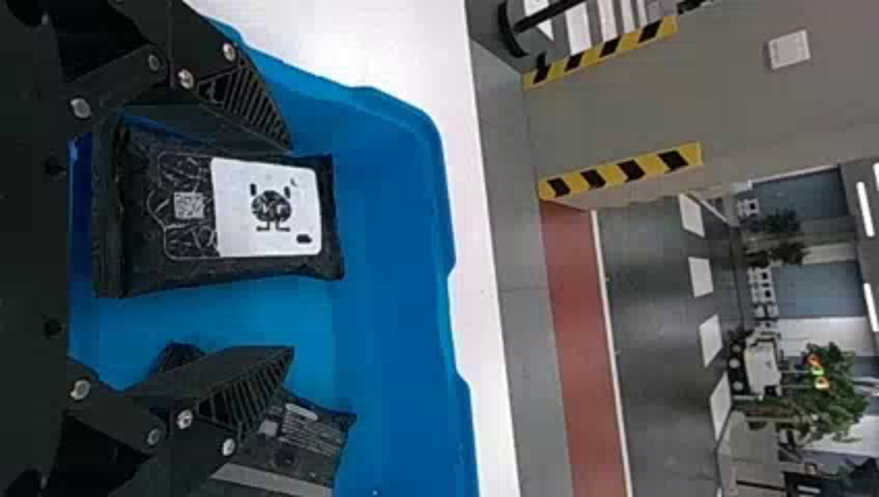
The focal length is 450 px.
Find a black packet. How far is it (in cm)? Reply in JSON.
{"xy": [200, 220], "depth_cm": 23.5}
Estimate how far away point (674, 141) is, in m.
2.003
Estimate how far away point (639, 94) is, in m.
2.105
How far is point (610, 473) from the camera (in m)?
2.672
